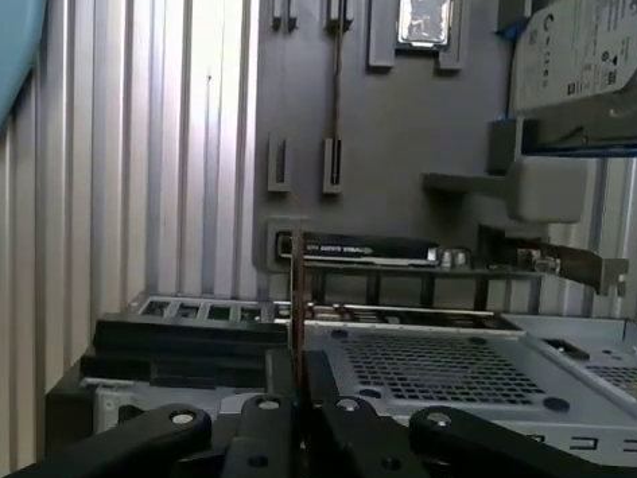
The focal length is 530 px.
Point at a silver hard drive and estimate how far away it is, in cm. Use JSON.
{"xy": [601, 42], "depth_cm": 26.9}
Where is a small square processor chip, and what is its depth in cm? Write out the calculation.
Position in the image: (426, 20)
Endpoints: (399, 18), (450, 22)
Size in the image = √((450 − 399)² + (22 − 18)²) = 51 px
True size ≈ 3.4 cm
Depth = focal length × true size ÷ size in the image = 530 × 3.4 ÷ 51 = 35.3 cm
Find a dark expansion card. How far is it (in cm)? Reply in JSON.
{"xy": [365, 251], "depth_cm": 30.0}
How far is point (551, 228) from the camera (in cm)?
37.9
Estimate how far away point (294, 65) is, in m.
0.358
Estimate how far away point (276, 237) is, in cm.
35.7
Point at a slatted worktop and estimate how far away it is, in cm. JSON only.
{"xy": [151, 162], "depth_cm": 37.1}
